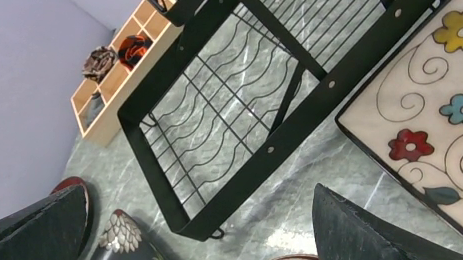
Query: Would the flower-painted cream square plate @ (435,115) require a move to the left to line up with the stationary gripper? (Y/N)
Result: Y.
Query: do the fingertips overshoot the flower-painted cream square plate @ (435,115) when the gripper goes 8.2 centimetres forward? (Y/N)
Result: N.
